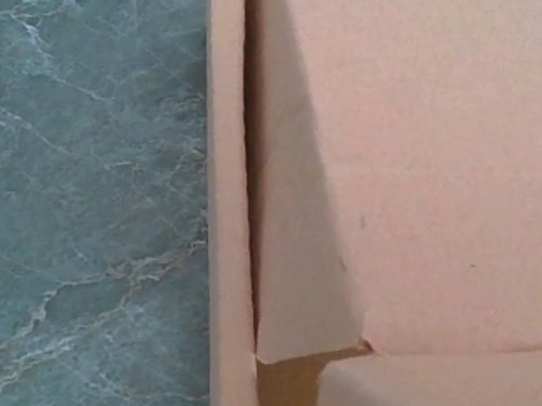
closest between point column 84, row 250 and the salmon card near column 537, row 143 ... salmon card near column 537, row 143
point column 215, row 26 distance from lens (mm) ... 109
point column 396, row 307 z distance from camera (mm) ... 63
point column 215, row 56 camera range (mm) ... 107
measured depth of point column 126, row 29 (mm) ... 155
